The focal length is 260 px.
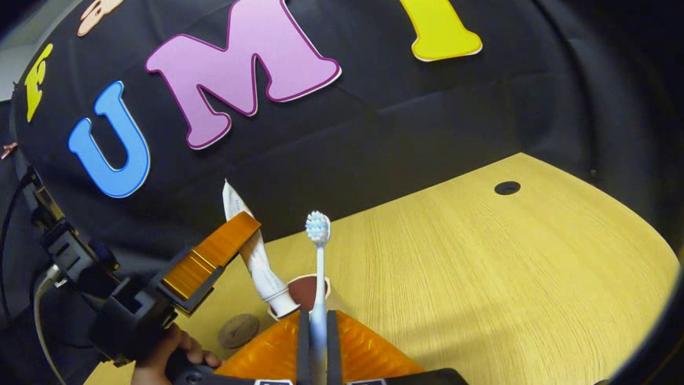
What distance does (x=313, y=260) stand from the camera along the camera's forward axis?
0.483 metres

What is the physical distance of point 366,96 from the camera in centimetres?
45.0

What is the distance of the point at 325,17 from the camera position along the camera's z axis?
36.8 centimetres

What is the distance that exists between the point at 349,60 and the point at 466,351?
522mm

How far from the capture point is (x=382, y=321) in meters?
0.269

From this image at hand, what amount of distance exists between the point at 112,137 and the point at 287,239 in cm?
57.8

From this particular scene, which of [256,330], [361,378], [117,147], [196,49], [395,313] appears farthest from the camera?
[117,147]

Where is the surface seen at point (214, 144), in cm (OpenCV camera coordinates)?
(-27.4, -12.3, 48.8)

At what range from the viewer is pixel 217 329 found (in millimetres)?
360

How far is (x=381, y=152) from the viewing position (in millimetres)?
512

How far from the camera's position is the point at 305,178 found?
1.785 feet

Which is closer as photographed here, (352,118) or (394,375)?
(394,375)

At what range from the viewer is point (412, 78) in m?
0.428

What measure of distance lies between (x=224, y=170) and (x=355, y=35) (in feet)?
1.413

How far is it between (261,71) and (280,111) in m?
0.101

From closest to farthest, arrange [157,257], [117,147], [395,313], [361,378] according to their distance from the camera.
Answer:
[361,378] → [395,313] → [117,147] → [157,257]

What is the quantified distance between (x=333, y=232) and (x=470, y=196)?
1.002ft

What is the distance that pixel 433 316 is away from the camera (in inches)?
9.57

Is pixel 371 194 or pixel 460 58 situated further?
pixel 371 194

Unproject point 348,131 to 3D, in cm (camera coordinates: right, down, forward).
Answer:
(1.4, -13.7, 48.7)

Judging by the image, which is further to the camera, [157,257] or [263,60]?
[157,257]

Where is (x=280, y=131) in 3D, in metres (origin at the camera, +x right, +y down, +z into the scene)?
(-0.121, -0.141, 0.484)

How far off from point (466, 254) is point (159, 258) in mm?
845
